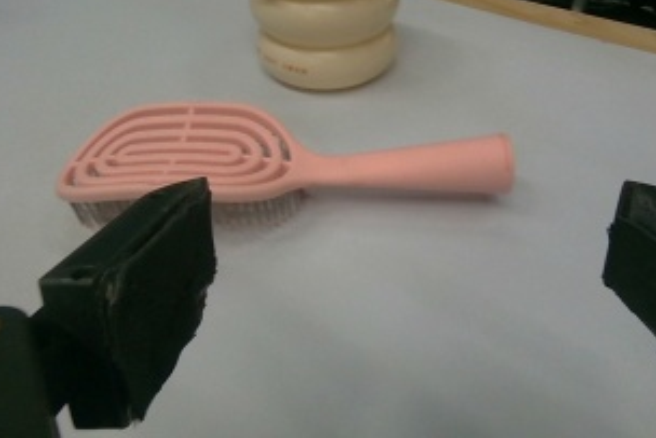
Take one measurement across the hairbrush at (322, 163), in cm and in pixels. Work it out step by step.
Physical size ≈ 21.7 cm
Edges: (70, 163), (512, 163)
Apparent size = 512 − 70 = 442 px
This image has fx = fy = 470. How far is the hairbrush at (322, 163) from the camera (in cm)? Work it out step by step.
Distance from the camera = focal length × physical size ÷ apparent size = 470 × 21.7 ÷ 442 = 23.1 cm
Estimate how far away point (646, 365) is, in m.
0.181
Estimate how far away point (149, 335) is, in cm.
7.0
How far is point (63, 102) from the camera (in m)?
0.321
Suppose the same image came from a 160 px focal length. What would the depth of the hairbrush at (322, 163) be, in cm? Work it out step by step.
Distance from the camera = focal length × physical size ÷ apparent size = 160 × 21.7 ÷ 442 = 7.9 cm
